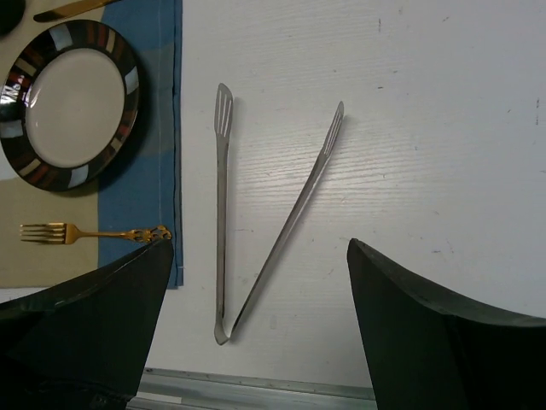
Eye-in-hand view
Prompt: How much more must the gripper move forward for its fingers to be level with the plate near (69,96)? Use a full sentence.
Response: The remaining forward travel before the fingers are even with the plate near (69,96) is 31.2 centimetres.

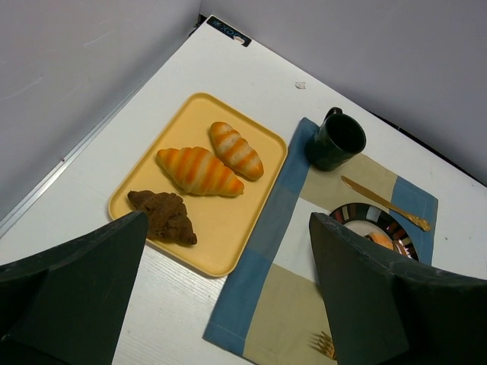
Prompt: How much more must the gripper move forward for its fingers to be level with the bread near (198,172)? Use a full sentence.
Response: The remaining forward travel before the fingers are even with the bread near (198,172) is 23.4 centimetres.

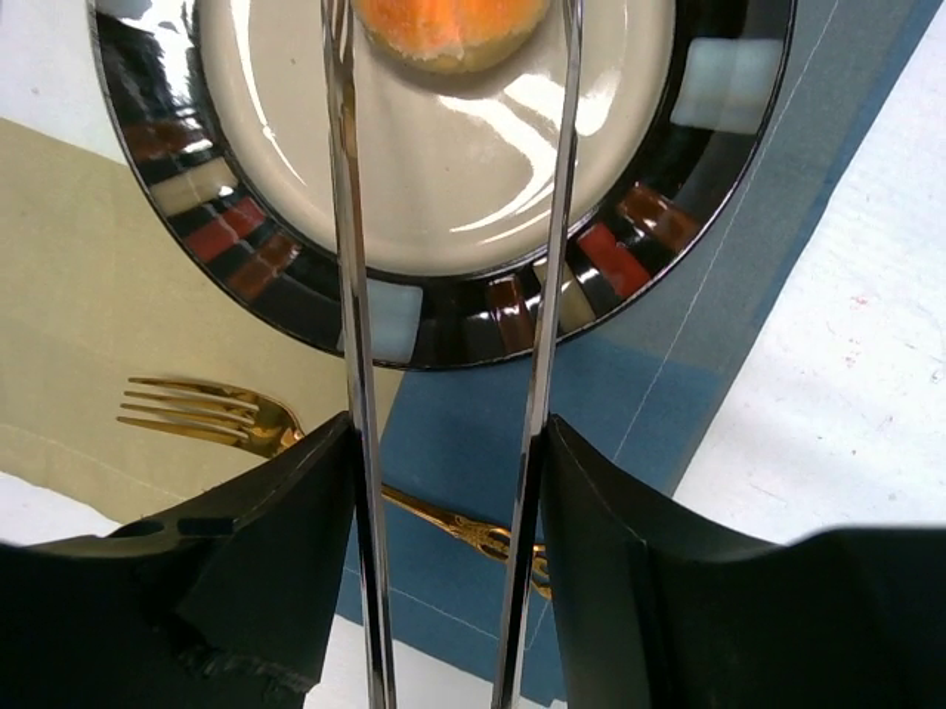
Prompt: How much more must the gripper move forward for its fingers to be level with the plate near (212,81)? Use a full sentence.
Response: The remaining forward travel before the fingers are even with the plate near (212,81) is 12.2 centimetres.

